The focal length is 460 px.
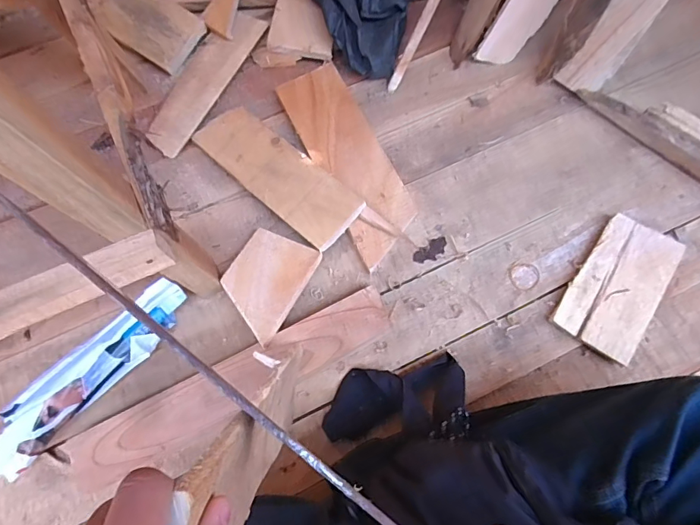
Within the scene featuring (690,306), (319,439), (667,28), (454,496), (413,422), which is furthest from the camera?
(667,28)

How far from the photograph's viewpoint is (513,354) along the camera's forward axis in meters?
0.56

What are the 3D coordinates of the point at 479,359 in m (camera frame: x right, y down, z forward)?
(0.158, 0.118, 0.562)

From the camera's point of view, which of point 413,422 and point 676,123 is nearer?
point 413,422

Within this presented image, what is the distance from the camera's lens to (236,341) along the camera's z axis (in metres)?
0.56

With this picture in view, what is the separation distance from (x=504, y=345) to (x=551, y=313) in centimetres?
7.1

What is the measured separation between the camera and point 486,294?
0.59 metres

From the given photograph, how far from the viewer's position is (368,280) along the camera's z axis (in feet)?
1.94

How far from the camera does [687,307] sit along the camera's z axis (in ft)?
1.92

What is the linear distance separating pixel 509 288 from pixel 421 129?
264 mm

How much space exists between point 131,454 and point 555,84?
0.74 metres

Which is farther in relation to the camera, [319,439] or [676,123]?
[676,123]

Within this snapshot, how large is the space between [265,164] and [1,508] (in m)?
0.51

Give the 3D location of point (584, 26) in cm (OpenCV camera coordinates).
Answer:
(31.0, -31.3, 61.4)

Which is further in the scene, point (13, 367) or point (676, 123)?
point (676, 123)

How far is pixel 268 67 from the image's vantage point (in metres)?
0.69

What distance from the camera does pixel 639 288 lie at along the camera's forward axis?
572 millimetres

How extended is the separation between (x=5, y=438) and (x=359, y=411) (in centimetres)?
39.4

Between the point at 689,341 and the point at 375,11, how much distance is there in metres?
0.59

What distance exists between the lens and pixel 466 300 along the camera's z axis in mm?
585

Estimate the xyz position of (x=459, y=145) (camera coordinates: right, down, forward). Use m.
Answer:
(0.159, -0.171, 0.673)

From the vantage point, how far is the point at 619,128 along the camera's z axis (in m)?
0.66

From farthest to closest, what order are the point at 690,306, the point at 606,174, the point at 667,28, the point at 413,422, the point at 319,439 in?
the point at 667,28 → the point at 606,174 → the point at 690,306 → the point at 319,439 → the point at 413,422
